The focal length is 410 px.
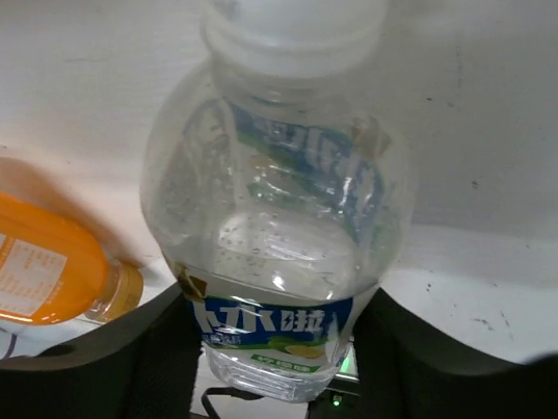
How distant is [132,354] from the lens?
0.085 meters

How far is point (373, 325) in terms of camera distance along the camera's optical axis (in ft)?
0.359

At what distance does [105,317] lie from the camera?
260 millimetres

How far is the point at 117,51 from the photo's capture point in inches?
5.61

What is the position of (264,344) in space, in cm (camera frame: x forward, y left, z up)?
(11.8, 0.4, -4.0)

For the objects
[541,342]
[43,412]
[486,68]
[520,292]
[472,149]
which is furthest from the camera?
[541,342]

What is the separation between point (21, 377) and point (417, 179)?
5.07 inches

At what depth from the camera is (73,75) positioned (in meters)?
0.158

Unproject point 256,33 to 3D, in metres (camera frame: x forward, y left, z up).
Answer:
(0.121, 0.007, 0.051)

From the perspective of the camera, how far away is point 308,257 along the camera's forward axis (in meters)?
0.110

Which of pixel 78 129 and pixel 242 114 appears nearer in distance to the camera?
pixel 242 114

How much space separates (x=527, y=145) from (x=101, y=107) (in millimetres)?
155

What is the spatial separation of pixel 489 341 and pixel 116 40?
9.12 inches

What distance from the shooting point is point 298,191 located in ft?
0.404

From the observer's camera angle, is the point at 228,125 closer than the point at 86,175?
Yes

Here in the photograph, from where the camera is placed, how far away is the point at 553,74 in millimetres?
104

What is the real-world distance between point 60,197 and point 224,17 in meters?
0.165

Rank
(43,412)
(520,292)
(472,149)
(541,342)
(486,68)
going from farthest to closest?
1. (541,342)
2. (520,292)
3. (472,149)
4. (486,68)
5. (43,412)

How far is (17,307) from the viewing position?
0.698 feet

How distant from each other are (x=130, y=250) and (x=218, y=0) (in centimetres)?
18.8

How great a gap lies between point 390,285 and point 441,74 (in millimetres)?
121

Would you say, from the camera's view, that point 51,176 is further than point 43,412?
Yes

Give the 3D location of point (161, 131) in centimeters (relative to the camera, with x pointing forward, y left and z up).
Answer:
(16.5, 4.6, 3.1)
